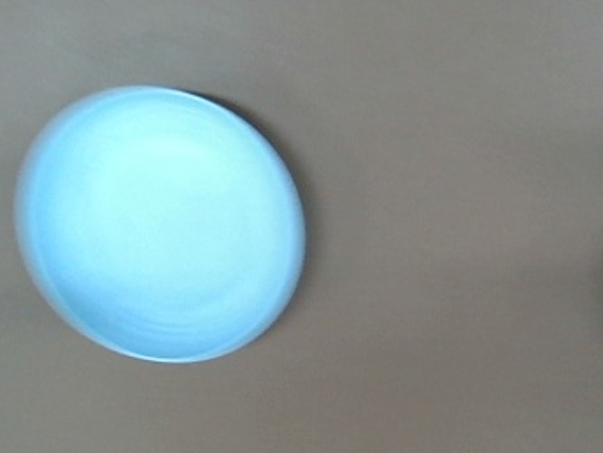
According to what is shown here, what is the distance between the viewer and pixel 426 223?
0.49m

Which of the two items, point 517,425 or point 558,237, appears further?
point 517,425

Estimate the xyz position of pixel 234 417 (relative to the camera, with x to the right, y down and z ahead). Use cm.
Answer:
(-5.3, 15.2, 54.3)

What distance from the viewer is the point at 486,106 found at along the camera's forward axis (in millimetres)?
469

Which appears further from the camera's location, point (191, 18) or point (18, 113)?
point (18, 113)

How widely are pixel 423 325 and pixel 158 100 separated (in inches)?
9.76

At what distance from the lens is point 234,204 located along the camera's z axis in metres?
0.50

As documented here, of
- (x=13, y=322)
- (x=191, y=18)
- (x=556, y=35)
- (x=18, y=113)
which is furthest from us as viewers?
(x=13, y=322)

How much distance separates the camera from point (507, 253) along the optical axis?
0.49 m

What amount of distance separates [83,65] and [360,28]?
19.6 cm

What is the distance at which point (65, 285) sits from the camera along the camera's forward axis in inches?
20.51

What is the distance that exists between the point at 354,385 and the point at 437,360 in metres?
0.07

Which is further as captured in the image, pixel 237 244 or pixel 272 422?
pixel 272 422

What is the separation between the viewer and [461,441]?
519mm

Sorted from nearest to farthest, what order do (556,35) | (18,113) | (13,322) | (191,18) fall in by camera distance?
(556,35) < (191,18) < (18,113) < (13,322)

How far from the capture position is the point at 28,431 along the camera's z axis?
1.873 feet

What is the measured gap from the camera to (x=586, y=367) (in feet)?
1.62

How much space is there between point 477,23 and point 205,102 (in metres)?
0.19

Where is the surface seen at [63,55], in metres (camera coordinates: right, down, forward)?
(-0.164, -0.118, 0.506)

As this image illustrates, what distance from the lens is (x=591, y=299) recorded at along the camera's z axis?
0.48 m

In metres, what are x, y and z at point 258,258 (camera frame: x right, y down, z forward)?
(-0.030, 0.024, 0.503)

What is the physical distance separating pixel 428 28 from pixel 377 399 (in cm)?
27.7

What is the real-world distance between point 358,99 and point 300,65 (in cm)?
4.6
